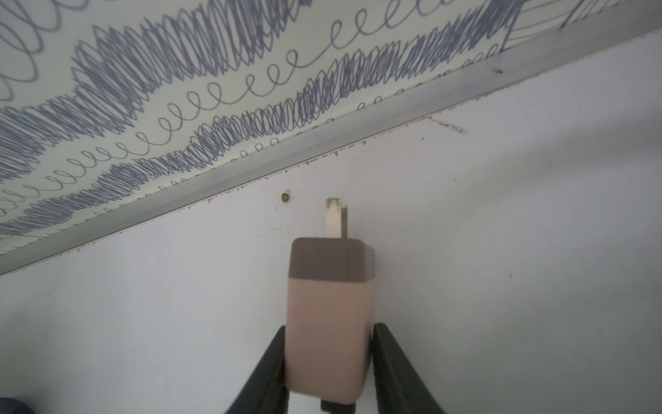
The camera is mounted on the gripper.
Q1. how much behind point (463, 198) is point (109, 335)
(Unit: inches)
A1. by 2.0 inches

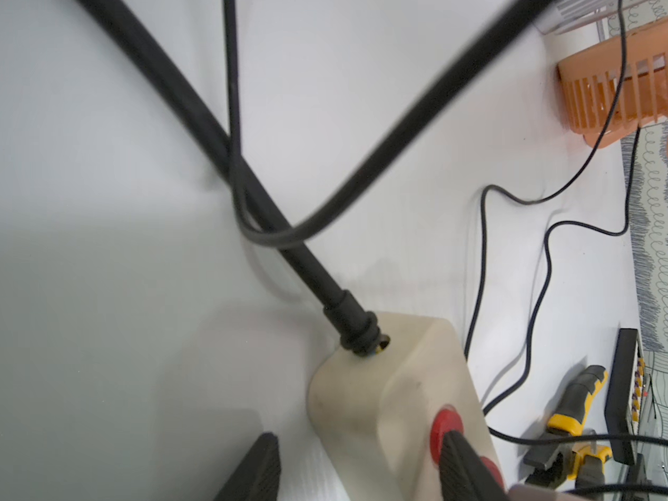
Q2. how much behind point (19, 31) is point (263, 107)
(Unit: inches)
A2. by 1.3 inches

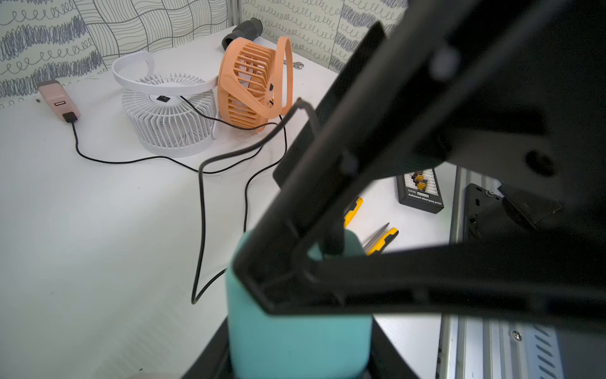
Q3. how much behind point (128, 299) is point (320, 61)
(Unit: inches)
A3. by 16.0 inches

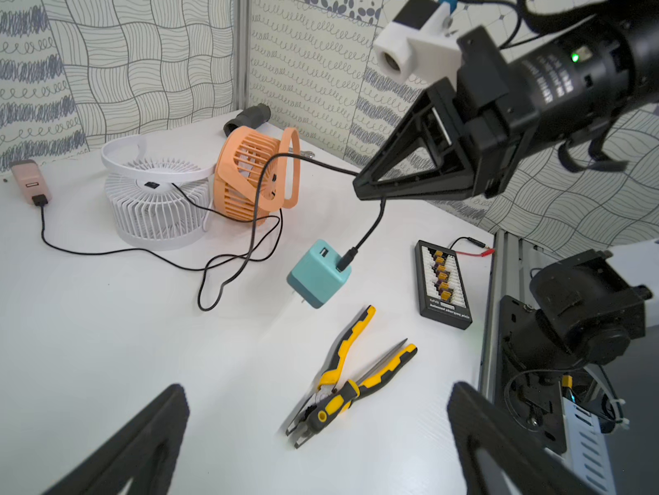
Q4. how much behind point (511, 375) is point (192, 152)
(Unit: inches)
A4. by 8.2 inches

